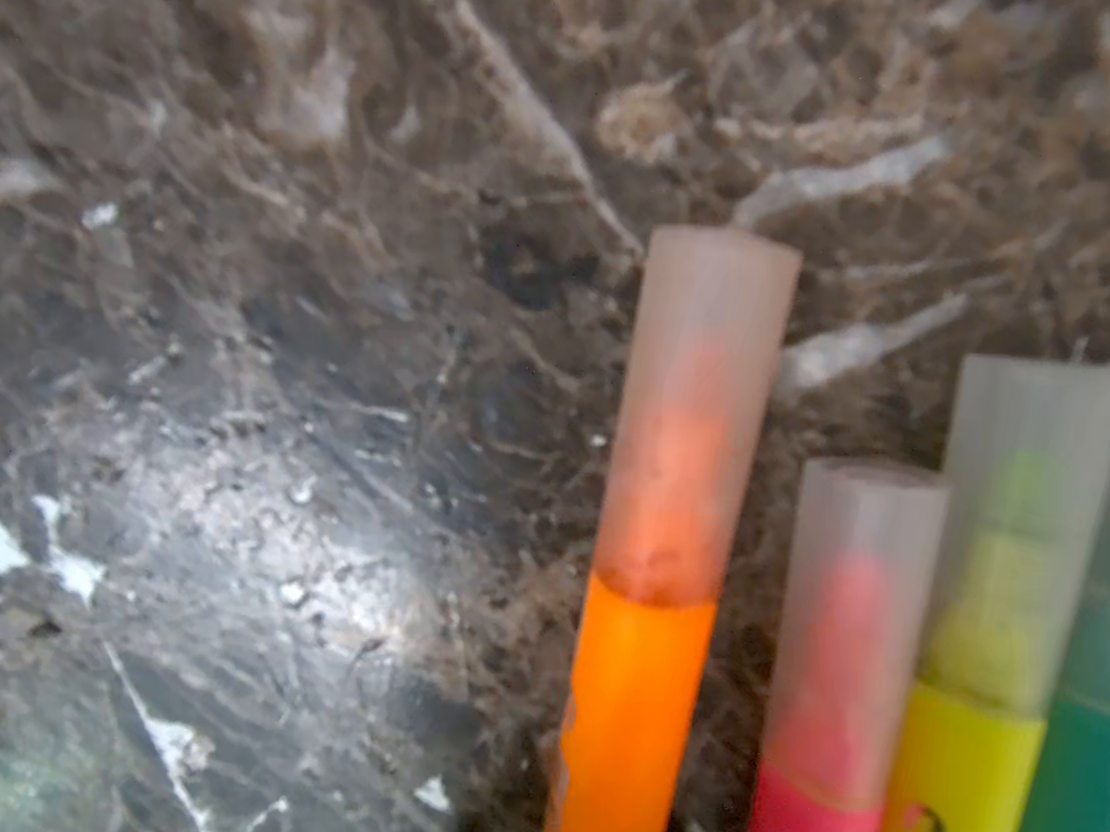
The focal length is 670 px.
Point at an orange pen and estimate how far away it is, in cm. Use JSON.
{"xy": [696, 418], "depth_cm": 6.9}
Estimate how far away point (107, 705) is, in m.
0.09
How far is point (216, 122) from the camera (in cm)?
7.4
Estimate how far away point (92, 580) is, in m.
0.09
